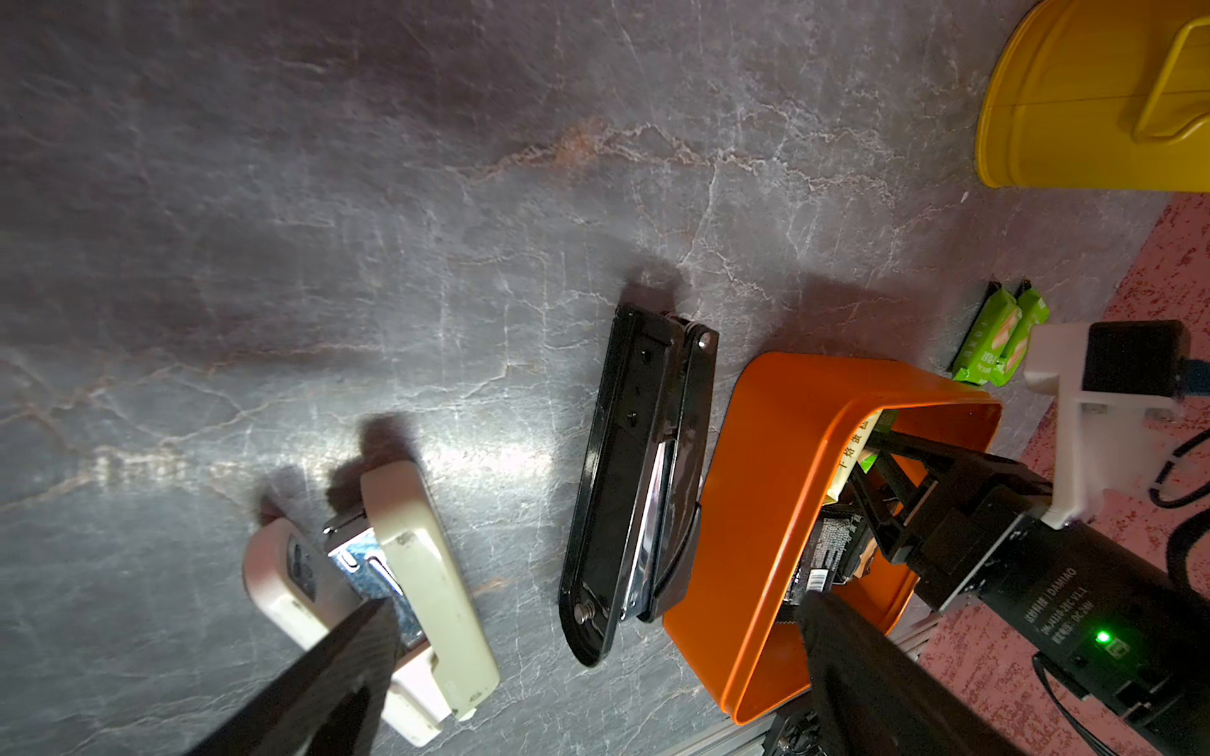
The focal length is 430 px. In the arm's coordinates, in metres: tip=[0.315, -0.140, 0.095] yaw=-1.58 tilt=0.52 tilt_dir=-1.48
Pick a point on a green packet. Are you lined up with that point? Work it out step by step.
Green packet: pixel (1010, 358)
Where the gripper would land: (491, 435)
Error right in the picture ≈ 0.442 m
Error up in the picture ≈ -0.051 m, ignoring height (the point only appears above the landing spot because of the viewpoint)
Picture right, in the arm's axes = (cos(yaw), sin(yaw)) = (cos(-1.58), sin(-1.58)) = (-0.009, -1.000)
Picture up, in the arm's axes = (-sin(yaw), cos(yaw)) = (1.000, -0.009)
Move = error right × picture right + error up × picture up = 0.442 × (-0.009, -1.000) + (-0.051) × (1.000, -0.009) = (-0.055, -0.442) m
New position = tip + move = (0.315, -0.140) + (-0.055, -0.442) = (0.260, -0.582) m
Distance to move = √((-0.055)² + (-0.442)²) = 0.445 m
Lined up (within 0.02 m)? 0.445 ≥ 0.02, so no
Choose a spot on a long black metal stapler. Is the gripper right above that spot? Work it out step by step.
Long black metal stapler: pixel (636, 526)
Where the gripper would land: (491, 435)
Error right in the picture ≈ 0.046 m
Error up in the picture ≈ -0.037 m
Picture right, in the arm's axes = (cos(yaw), sin(yaw)) = (cos(-1.58), sin(-1.58)) = (-0.009, -1.000)
Picture up, in the arm's axes = (-sin(yaw), cos(yaw)) = (1.000, -0.009)
Move = error right × picture right + error up × picture up = 0.046 × (-0.009, -1.000) + (-0.037) × (1.000, -0.009) = (-0.037, -0.046) m
New position = tip + move = (0.315, -0.140) + (-0.037, -0.046) = (0.278, -0.186) m
Distance to move = √((-0.037)² + (-0.046)²) = 0.059 m
Lined up (within 0.02 m)? 0.059 ≥ 0.02, so no
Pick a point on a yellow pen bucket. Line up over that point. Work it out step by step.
Yellow pen bucket: pixel (1094, 116)
Where the gripper would land: (491, 435)
Error right in the picture ≈ 0.293 m
Error up in the picture ≈ 0.109 m
Picture right, in the arm's axes = (cos(yaw), sin(yaw)) = (cos(-1.58), sin(-1.58)) = (-0.009, -1.000)
Picture up, in the arm's axes = (-sin(yaw), cos(yaw)) = (1.000, -0.009)
Move = error right × picture right + error up × picture up = 0.293 × (-0.009, -1.000) + 0.109 × (1.000, -0.009) = (0.106, -0.294) m
New position = tip + move = (0.315, -0.140) + (0.106, -0.294) = (0.421, -0.434) m
Distance to move = √(0.106² + (-0.294)²) = 0.313 m
Lined up before moving (within 0.02 m)? 0.313 ≥ 0.02, so no
